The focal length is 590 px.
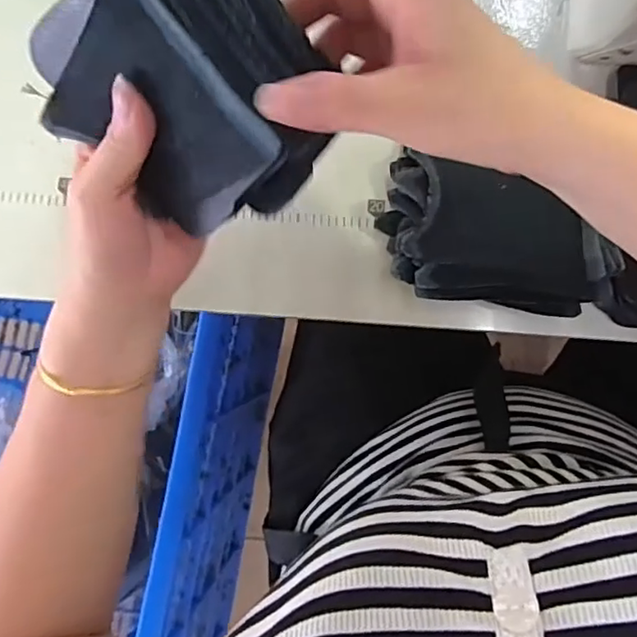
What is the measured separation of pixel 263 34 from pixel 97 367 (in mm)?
187

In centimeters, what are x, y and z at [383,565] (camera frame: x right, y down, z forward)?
(2.8, 9.3, 23.9)

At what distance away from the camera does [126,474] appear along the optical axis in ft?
1.193

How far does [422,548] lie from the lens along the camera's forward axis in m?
0.241

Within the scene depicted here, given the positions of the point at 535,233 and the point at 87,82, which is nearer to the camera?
the point at 87,82

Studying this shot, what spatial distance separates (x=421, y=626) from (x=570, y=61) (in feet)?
1.056

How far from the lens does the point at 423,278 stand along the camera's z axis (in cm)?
33.6

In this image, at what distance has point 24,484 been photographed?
13.26 inches

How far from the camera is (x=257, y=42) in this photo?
226 millimetres

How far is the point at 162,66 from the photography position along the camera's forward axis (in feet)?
0.782

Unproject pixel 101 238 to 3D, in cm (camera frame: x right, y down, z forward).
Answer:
(-9.8, -3.9, 28.6)

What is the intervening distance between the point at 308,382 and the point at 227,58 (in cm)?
34.8

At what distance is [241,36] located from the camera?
0.224 meters

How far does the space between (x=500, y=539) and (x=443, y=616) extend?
0.036 m

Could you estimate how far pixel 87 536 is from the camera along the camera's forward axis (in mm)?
351

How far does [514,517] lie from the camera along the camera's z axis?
24.2 centimetres

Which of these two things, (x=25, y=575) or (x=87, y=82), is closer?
(x=87, y=82)

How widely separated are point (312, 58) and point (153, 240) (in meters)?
0.131

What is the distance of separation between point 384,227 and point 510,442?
6.76 inches

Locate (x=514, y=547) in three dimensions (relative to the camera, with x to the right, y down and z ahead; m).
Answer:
(0.078, 0.087, 0.231)
